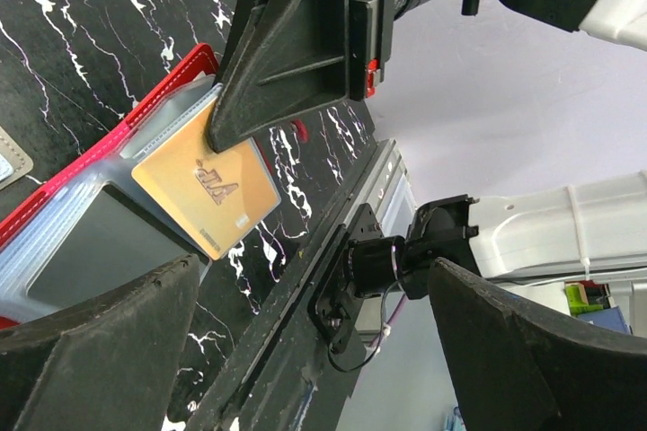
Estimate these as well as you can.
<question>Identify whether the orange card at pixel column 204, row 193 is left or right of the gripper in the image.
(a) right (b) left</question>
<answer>b</answer>
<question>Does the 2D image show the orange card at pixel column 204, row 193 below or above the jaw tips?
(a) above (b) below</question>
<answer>a</answer>
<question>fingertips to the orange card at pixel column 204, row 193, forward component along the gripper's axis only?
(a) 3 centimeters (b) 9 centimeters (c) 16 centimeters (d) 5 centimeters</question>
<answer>d</answer>
